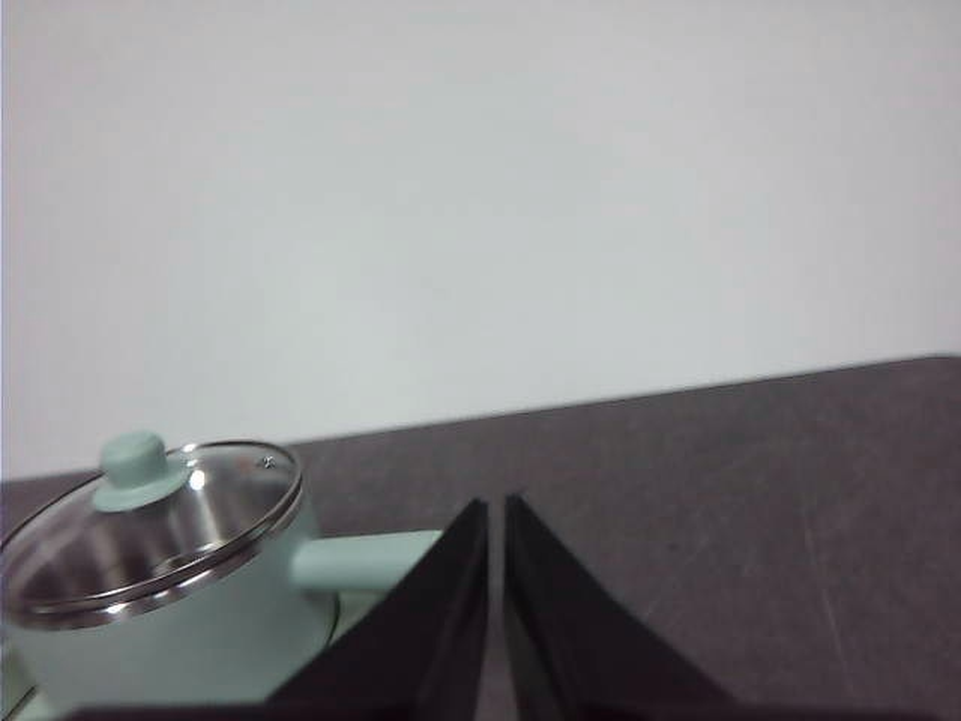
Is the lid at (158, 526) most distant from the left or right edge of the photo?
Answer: right
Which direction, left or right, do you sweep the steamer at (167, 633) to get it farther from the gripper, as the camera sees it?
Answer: left
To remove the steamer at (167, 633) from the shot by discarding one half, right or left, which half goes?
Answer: left
